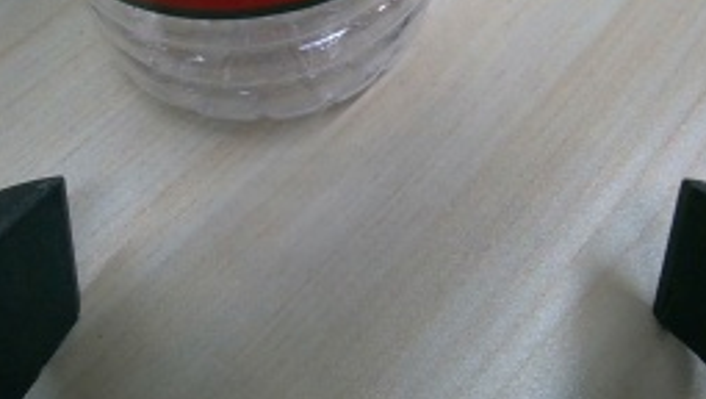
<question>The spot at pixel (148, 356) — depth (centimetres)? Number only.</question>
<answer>9.6</answer>
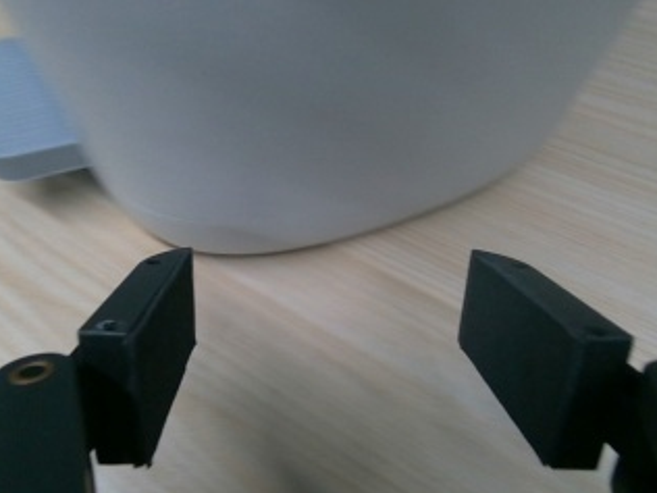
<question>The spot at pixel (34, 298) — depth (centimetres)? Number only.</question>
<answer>13.0</answer>
